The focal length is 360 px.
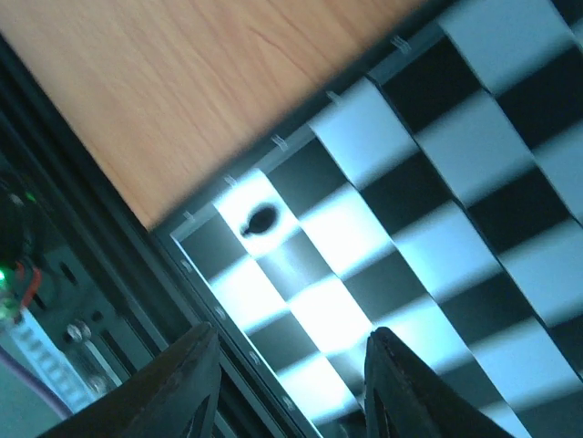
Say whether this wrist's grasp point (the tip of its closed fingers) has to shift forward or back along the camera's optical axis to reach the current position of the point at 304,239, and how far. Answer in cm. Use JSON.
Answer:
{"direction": "forward", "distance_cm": 7.8}

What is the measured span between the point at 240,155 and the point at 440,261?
10.5 centimetres

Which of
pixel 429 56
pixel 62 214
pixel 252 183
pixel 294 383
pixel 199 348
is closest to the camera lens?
pixel 199 348

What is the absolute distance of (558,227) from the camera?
0.143 metres

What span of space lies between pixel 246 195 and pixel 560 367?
0.161m

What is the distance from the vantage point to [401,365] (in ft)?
0.221

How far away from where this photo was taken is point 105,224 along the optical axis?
0.248 meters

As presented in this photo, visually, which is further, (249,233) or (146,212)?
(146,212)

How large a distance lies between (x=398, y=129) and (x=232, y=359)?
176 millimetres

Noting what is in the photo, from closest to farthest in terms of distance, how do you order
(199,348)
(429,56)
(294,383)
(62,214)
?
(199,348) → (429,56) → (294,383) → (62,214)

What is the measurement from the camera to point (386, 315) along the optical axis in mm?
171

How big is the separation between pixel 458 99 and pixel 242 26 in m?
0.107

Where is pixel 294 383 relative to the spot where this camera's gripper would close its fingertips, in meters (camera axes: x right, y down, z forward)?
(0.000, 0.056, 0.099)

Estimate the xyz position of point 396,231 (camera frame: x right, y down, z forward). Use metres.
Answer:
(0.047, 0.006, 0.161)

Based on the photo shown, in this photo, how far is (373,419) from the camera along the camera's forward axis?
0.270ft

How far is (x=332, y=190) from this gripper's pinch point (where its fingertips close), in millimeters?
85

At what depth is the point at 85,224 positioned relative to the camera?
0.778 ft

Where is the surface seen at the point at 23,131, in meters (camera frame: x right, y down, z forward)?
(-0.178, -0.057, 0.234)

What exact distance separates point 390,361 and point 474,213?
0.338 feet

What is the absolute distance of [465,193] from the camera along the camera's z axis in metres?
0.149

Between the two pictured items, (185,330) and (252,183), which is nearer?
(252,183)

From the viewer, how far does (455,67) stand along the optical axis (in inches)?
5.50

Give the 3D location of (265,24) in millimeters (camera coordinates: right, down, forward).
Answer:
(-13, -93, 170)

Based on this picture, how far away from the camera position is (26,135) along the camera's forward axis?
0.235m

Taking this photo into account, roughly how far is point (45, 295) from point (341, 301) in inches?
8.21

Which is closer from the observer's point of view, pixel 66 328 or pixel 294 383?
pixel 294 383

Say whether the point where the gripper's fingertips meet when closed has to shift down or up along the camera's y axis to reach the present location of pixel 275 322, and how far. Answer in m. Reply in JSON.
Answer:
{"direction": "down", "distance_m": 0.021}
